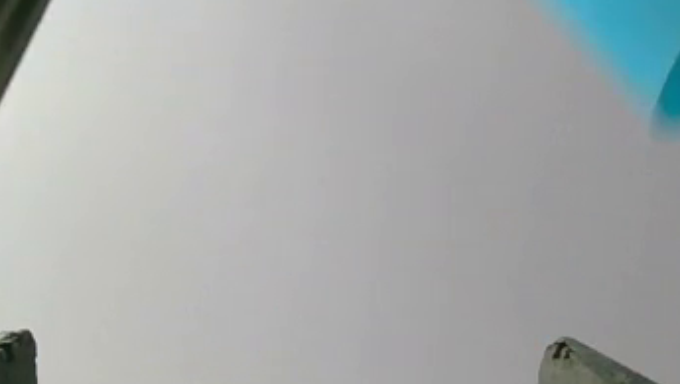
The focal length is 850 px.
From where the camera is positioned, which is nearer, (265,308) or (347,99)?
(265,308)

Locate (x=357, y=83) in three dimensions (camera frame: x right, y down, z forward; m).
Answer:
(0.016, -0.101, 0.816)

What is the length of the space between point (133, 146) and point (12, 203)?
0.124m

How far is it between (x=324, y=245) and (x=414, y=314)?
10.0 cm

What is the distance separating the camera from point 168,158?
79.4 centimetres

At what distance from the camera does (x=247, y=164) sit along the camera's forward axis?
0.788 meters

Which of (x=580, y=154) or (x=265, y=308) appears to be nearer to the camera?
(x=265, y=308)

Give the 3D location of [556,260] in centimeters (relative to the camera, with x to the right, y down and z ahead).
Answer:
(18.5, 6.0, 73.9)

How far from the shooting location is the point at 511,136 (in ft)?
2.588

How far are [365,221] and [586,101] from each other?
23.4 centimetres

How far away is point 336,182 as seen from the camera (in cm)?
77.7

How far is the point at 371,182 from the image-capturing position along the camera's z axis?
77.6cm

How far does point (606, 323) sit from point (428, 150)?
216 mm

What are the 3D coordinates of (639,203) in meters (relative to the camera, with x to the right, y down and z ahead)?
(0.261, 0.011, 0.758)

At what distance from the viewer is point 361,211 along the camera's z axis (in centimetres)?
76.4

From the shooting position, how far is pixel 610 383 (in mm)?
119

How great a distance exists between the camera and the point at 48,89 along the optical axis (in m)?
0.829

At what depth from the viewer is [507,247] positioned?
2.448 feet

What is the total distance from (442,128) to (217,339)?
0.918 ft

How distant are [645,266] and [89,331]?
0.481 m
